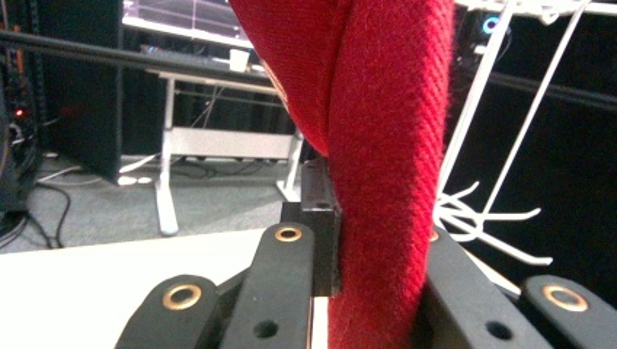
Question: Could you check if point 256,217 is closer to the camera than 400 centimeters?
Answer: yes

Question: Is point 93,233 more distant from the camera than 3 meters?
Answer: no

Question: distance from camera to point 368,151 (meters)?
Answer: 0.068 meters

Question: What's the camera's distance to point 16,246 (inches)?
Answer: 45.1 inches

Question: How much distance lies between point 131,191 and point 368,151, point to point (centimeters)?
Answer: 182.5 centimeters

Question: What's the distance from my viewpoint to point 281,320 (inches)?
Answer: 2.0 inches

